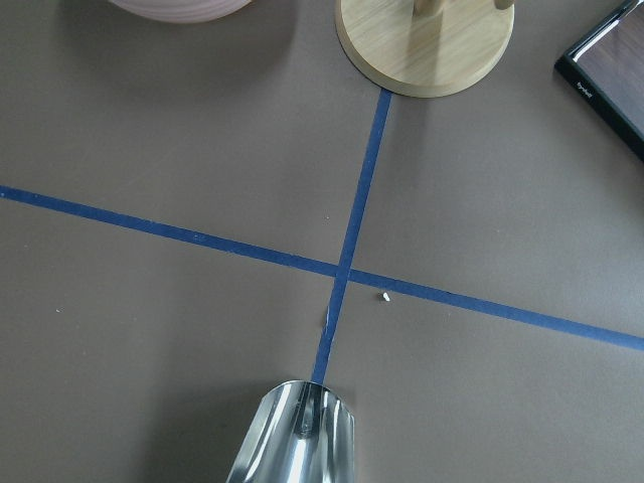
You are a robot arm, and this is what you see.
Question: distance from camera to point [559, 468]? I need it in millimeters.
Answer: 360

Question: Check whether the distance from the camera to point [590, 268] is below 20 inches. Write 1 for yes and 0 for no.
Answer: 1

